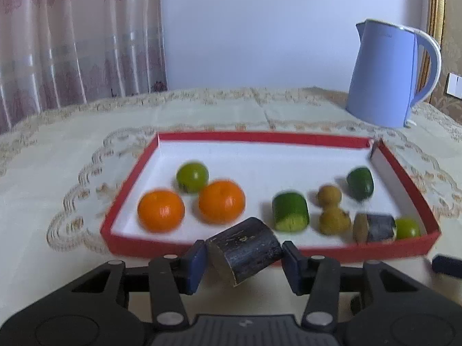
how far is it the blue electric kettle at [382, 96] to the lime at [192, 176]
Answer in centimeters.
Roughly 42.6 cm.
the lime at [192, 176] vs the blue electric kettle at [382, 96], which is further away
The blue electric kettle.
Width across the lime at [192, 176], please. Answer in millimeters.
Roughly 34 mm.
